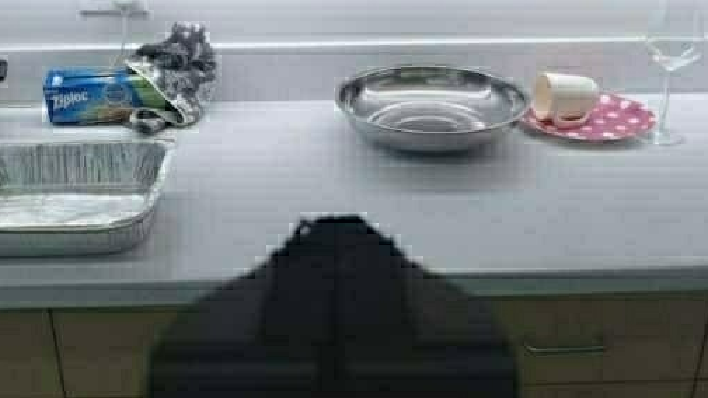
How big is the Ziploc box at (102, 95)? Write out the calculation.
Actual size ≈ 17.6 cm
Opposite edges: (45, 95), (161, 95)
Size in pixels = 161 − 45 = 116 px
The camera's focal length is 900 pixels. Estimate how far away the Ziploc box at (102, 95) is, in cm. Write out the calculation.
Distance = focal length × actual size / size in pixels = 900 × 17.6 / 116 = 136.6 cm
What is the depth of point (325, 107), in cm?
147.4
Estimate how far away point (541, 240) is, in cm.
108.1
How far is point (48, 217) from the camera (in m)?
1.12
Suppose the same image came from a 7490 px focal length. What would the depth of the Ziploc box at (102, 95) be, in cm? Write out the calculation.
Distance = focal length × actual size / size in pixels = 7490 × 17.6 / 116 = 1136.4 cm
